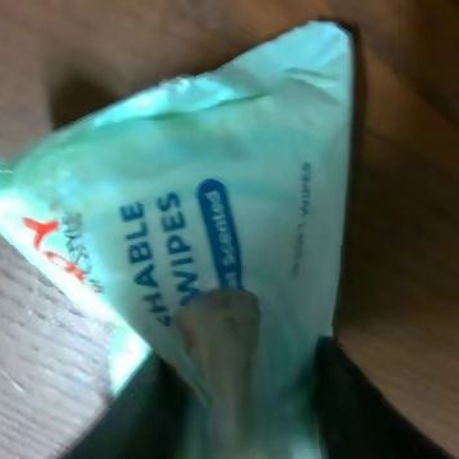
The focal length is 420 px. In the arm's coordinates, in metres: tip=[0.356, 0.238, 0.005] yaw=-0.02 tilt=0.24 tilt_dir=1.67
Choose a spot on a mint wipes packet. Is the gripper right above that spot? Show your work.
Mint wipes packet: pixel (170, 202)
Going straight down, the gripper lands at: (232, 379)
Gap right in the image: about -0.010 m
Gap up in the image: about 0.043 m
Image right, in the arm's axes = (cos(yaw), sin(yaw)) = (cos(-0.02), sin(-0.02)) = (1.000, -0.020)
Image up, in the arm's axes = (-sin(yaw), cos(yaw)) = (0.020, 1.000)
Move = gap right * image right + gap up * image up = -0.010 * (1.000, -0.020) + 0.043 * (0.020, 1.000) = (-0.009, 0.043) m
New position = tip + move = (0.356, 0.238) + (-0.009, 0.043) = (0.347, 0.281) m
Distance to move = sqrt((-0.009)^2 + 0.043^2) = 0.044 m
Lined up (within 0.02 m)? 0.044 >= 0.02, so no
